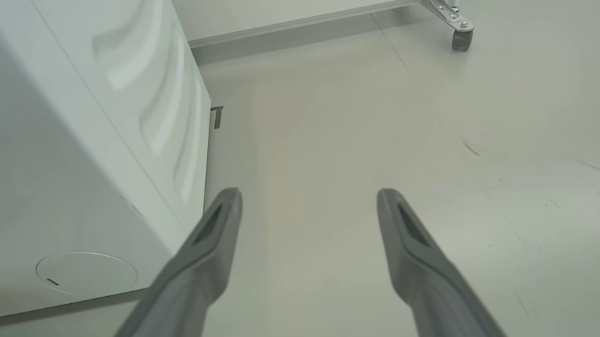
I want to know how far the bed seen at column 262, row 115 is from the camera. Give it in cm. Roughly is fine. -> No bed in this image
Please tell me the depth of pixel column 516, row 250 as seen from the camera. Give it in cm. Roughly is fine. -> 45 cm
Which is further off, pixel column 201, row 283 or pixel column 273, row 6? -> Pixel column 273, row 6
